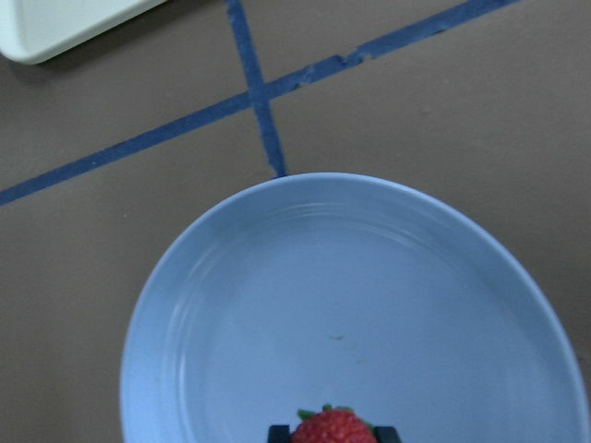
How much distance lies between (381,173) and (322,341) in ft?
0.29

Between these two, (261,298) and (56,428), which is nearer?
(261,298)

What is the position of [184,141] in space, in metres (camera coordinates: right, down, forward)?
(-0.065, -0.045, 0.246)

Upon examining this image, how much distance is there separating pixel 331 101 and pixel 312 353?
128 mm

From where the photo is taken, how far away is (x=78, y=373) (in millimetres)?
252

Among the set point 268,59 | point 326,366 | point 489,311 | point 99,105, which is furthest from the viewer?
point 99,105

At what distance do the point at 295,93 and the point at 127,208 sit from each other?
0.12 metres

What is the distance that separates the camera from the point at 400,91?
0.21m

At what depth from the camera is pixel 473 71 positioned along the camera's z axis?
0.663ft

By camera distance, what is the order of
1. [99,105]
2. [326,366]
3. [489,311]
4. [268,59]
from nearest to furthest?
1. [489,311]
2. [326,366]
3. [268,59]
4. [99,105]

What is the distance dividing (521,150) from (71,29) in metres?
0.28

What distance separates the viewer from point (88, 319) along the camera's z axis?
0.832ft

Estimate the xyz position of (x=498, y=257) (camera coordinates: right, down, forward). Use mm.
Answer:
(80, 15, 169)

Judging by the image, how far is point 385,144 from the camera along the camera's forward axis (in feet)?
0.69

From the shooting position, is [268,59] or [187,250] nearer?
[187,250]

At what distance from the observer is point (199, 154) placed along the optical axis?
243 millimetres

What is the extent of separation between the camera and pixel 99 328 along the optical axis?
0.823 ft

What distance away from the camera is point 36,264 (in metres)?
0.27

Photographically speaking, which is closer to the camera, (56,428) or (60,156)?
(56,428)

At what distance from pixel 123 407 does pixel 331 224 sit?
136 millimetres

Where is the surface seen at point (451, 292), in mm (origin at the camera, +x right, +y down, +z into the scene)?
(68, 32, 188)

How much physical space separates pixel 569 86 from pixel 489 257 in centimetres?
8.8

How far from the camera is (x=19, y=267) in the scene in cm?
27.4
